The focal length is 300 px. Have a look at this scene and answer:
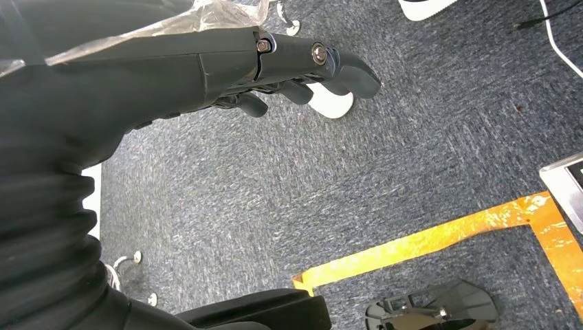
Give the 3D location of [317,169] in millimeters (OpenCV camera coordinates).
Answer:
(53, 14, 623)

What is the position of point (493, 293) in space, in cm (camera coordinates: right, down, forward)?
(28.5, 18.4, 41.4)

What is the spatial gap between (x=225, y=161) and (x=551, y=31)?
69.5cm

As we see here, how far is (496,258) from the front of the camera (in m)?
0.420

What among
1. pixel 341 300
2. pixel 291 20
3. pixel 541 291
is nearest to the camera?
pixel 541 291

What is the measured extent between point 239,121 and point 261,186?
20.0 cm

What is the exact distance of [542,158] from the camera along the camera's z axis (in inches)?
16.23

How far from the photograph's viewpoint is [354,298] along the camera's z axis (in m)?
0.527

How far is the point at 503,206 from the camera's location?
16.77 inches

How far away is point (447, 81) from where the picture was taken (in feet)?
1.653

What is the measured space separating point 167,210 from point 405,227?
71.1 centimetres

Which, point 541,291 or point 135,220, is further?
point 135,220

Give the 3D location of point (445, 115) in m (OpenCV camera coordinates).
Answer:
(0.258, -0.080, 0.495)

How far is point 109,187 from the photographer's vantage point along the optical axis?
1.162 meters

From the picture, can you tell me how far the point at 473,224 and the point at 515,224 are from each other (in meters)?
0.051

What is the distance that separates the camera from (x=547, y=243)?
1.288ft

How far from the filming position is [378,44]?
593 mm

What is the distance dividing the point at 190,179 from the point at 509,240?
2.502ft

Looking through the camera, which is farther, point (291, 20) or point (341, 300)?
point (291, 20)

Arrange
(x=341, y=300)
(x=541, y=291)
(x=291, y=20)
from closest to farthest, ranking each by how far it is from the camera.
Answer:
(x=541, y=291)
(x=341, y=300)
(x=291, y=20)

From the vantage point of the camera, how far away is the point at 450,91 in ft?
1.634

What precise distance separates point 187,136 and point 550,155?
2.818 ft
